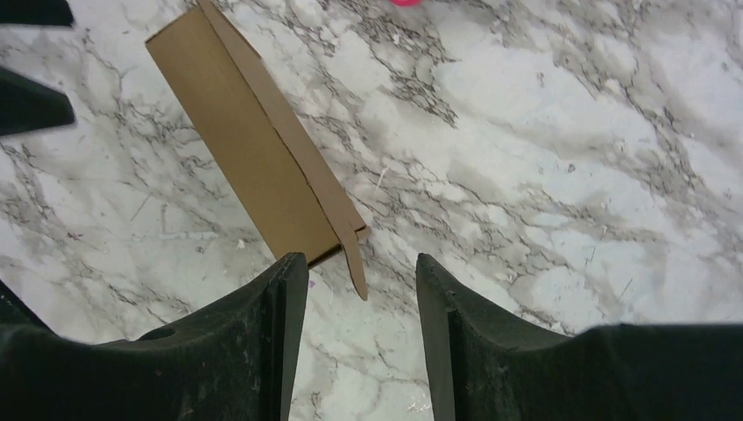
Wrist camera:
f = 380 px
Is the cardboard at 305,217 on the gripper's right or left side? left
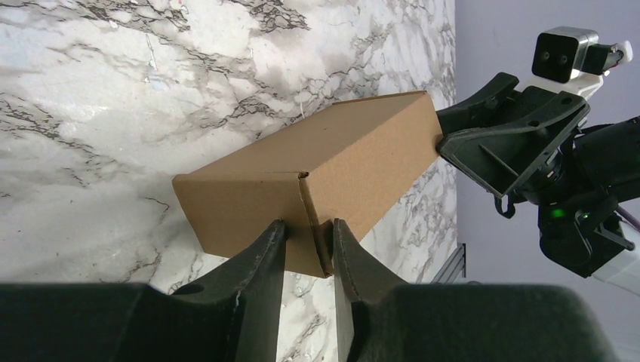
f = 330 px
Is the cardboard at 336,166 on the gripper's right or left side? right
